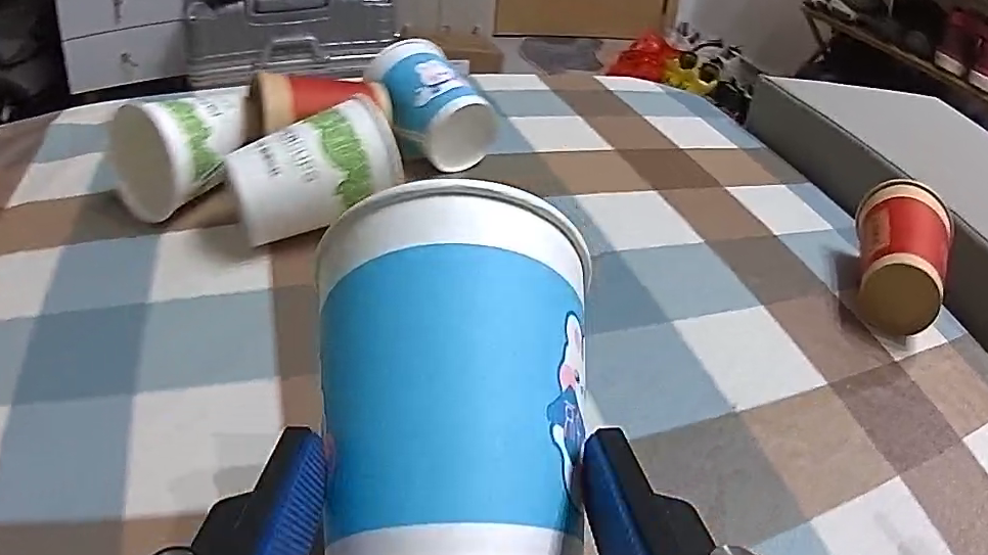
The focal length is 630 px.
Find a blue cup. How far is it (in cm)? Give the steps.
Pixel: (450, 287)
Opposite edges: (322, 397), (585, 397)
Size in pixels = 585 - 322 = 263 px
Real size ≈ 5.5 cm
Distance = focal length × real size / size in pixels = 630 × 5.5 / 263 = 13.2 cm
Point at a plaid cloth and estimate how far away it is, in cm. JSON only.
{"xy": [35, 384], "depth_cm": 24.2}
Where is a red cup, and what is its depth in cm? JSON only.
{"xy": [904, 228], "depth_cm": 30.2}
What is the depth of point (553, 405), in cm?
12.0
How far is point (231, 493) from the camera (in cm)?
21.5
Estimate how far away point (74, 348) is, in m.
0.264
